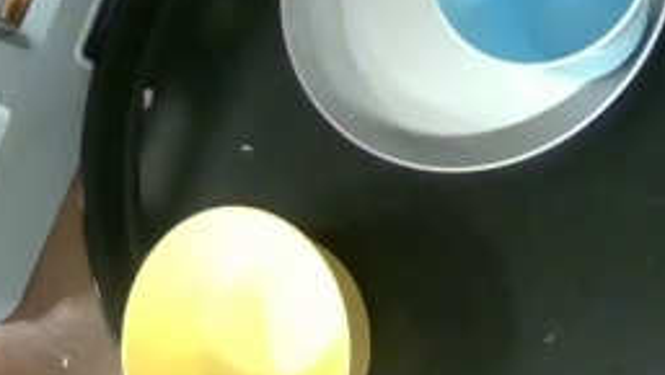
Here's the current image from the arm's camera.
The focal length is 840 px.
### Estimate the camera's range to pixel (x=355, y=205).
412 mm

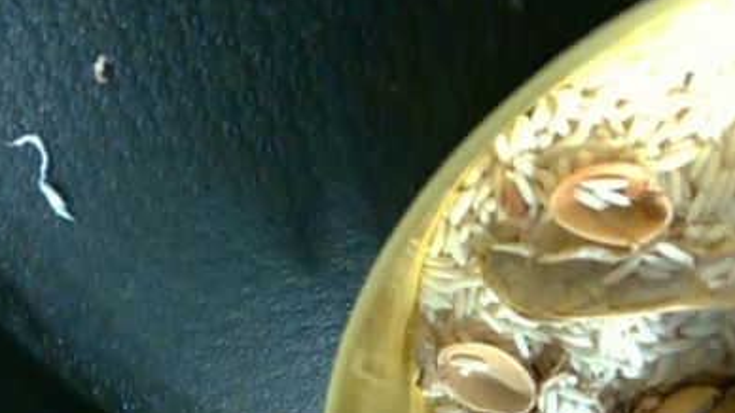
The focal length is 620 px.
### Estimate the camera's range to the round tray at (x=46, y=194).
116 mm

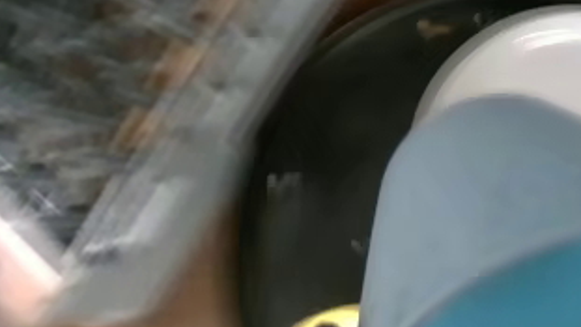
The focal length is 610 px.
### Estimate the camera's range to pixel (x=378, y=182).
415 mm

